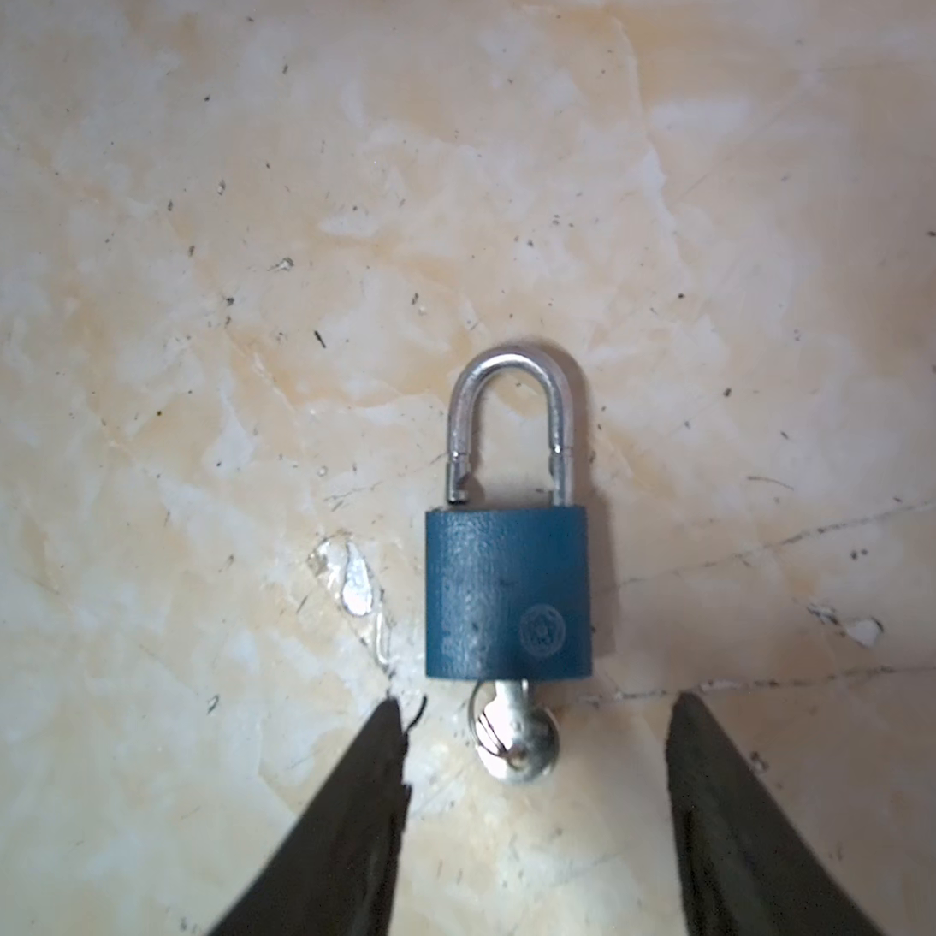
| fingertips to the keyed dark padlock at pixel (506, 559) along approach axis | 38 mm |
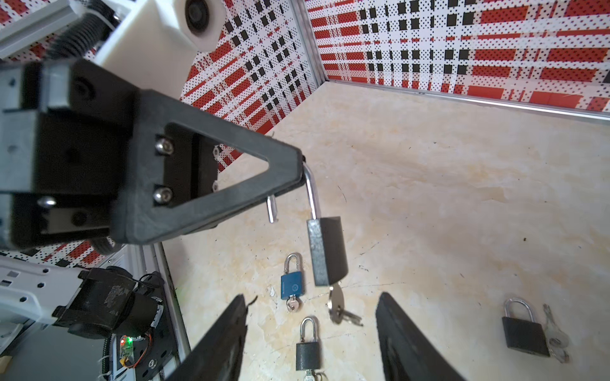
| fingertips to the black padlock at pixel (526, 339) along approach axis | 69 mm |
